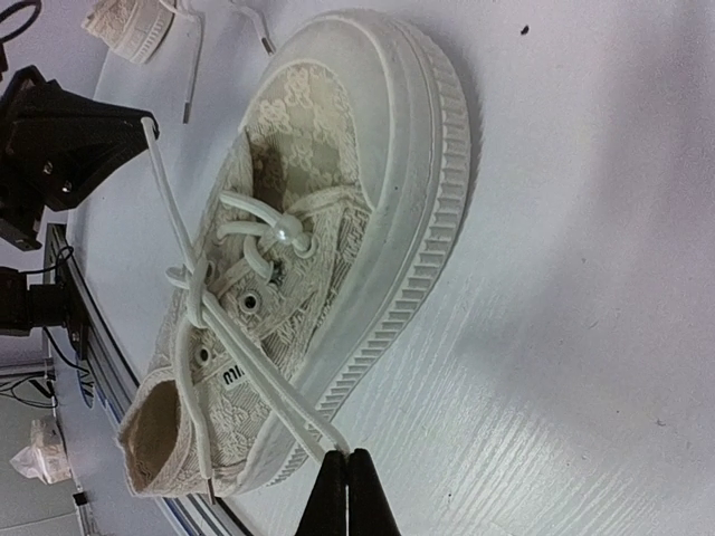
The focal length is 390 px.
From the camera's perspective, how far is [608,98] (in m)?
0.11

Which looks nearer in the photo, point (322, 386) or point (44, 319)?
point (322, 386)

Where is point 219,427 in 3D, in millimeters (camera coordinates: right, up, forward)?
(-54, -65, 144)

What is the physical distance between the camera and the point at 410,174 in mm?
115

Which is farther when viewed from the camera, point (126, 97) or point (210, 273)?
point (126, 97)

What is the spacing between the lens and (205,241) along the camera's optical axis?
0.507 feet

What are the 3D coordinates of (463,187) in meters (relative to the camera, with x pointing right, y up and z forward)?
(0.041, 0.029, 0.133)

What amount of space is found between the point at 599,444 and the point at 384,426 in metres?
0.09

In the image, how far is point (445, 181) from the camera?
0.12 m

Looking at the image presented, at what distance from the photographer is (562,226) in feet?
0.39

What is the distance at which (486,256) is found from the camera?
0.14 meters

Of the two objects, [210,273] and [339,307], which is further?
[210,273]

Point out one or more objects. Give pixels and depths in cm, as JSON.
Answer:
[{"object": "ribbed sole", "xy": [413, 256], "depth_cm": 13.1}]

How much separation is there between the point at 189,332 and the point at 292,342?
47 millimetres

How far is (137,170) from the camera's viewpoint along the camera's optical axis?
1.100 feet

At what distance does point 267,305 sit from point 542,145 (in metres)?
0.12

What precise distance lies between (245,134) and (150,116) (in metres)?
0.07

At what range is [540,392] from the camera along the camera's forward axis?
124 millimetres
